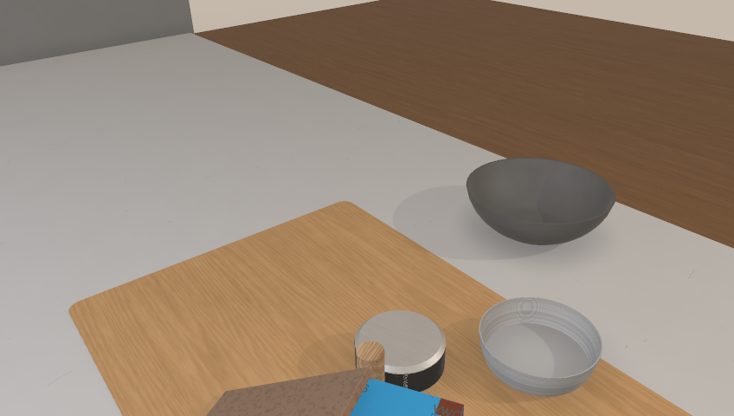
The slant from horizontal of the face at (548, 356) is 0 degrees.
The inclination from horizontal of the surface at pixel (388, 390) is 0 degrees.
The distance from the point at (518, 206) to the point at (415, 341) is 0.342 m.
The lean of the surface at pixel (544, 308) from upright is 11 degrees.
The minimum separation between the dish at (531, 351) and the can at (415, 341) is 0.033 m.
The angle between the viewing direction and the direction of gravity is 61 degrees.
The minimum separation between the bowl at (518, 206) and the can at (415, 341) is 0.179 m.
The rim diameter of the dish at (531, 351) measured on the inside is 0.110 m.
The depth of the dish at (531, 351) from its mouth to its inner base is 0.028 m.
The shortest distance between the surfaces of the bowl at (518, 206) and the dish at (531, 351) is 0.105 m.
